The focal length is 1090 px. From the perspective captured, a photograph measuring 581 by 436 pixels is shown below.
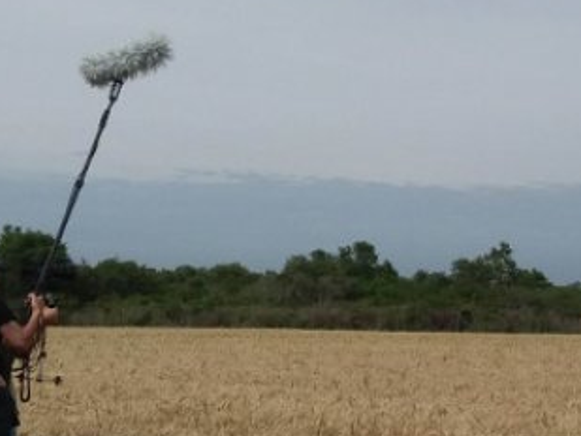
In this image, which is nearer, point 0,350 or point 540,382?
point 0,350

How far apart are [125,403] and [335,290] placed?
5895 centimetres

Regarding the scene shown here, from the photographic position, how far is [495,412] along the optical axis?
14087 mm

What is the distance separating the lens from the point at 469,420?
1305 centimetres

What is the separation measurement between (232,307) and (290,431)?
175ft

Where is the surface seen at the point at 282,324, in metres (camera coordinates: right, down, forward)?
(-0.35, 5.89, 60.50)

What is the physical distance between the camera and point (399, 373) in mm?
23257

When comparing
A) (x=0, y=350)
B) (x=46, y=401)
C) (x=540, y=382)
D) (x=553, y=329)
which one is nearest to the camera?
(x=0, y=350)

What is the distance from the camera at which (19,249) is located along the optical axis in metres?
70.1

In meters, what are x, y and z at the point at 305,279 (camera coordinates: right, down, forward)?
(1.13, 4.32, 76.94)

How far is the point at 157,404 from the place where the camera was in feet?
48.9

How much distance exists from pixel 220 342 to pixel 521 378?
17082 millimetres

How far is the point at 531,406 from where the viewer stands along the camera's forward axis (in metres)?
15.1

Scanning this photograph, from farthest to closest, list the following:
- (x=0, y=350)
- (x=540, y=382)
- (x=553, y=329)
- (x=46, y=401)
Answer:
(x=553, y=329)
(x=540, y=382)
(x=46, y=401)
(x=0, y=350)

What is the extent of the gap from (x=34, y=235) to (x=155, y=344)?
1592 inches

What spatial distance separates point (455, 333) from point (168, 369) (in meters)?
32.2

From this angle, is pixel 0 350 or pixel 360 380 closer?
pixel 0 350

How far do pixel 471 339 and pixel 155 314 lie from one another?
21725 mm

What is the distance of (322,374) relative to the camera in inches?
881

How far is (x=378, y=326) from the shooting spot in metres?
61.0

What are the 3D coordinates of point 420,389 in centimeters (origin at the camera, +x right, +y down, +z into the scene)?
(223, 296, 1849)

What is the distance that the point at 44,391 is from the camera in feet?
57.2
